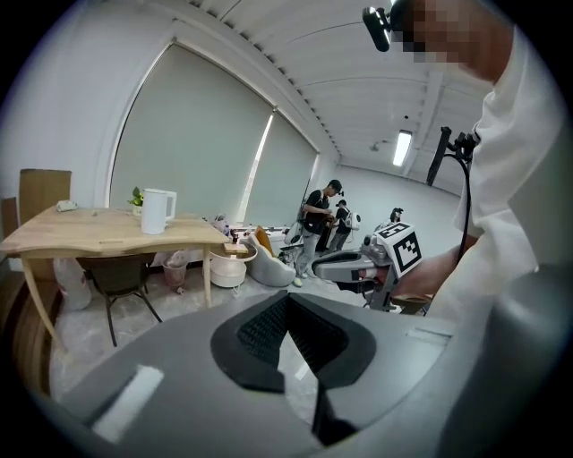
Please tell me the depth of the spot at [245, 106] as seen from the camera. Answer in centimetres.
148.6
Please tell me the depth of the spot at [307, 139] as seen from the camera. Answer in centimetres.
263.0
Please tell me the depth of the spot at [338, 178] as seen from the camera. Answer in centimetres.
377.1
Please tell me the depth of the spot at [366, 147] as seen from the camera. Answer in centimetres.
265.8
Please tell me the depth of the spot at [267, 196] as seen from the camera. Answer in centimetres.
246.5
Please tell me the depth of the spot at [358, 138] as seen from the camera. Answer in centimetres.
246.0
